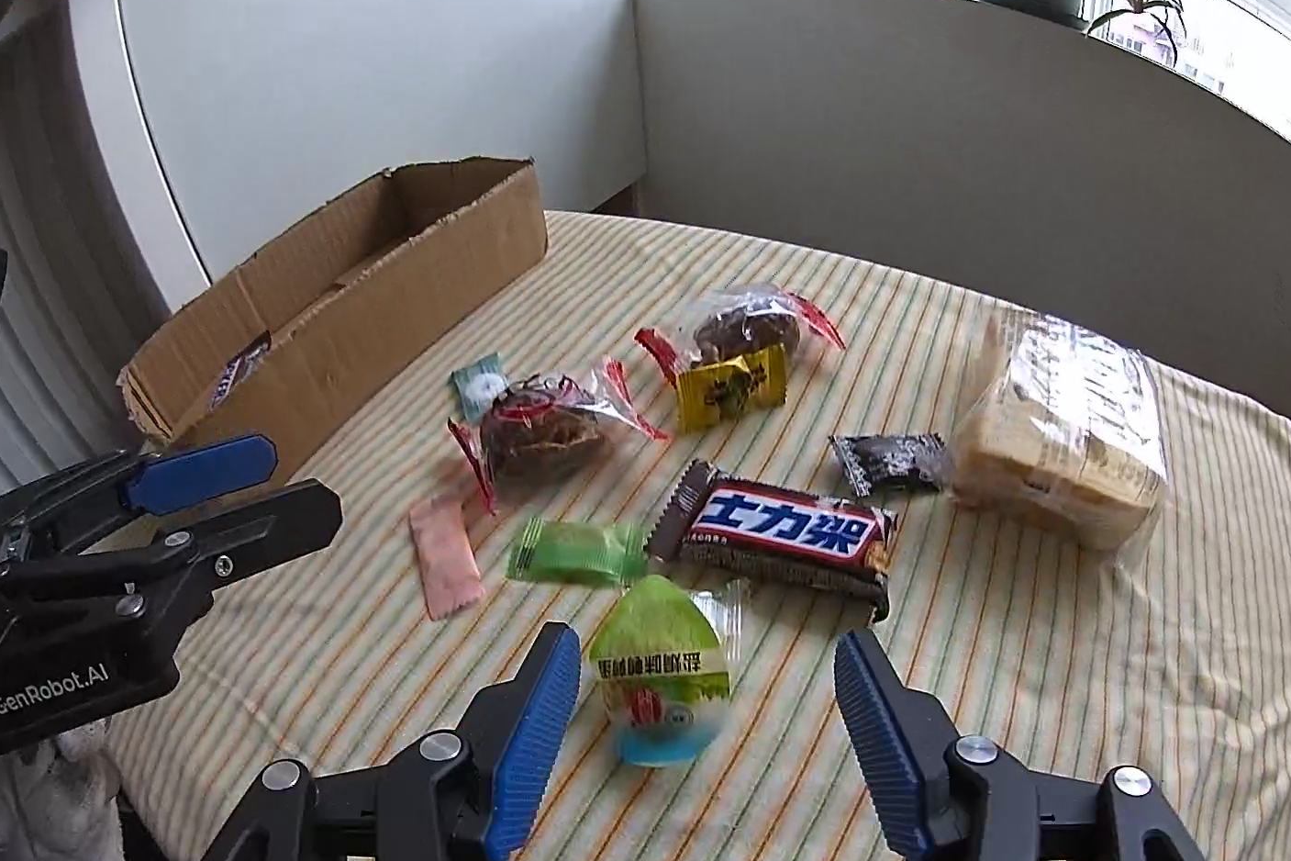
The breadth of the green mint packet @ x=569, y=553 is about 21mm.
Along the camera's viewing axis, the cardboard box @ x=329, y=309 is 200mm out.
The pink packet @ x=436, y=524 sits 196mm from the camera.
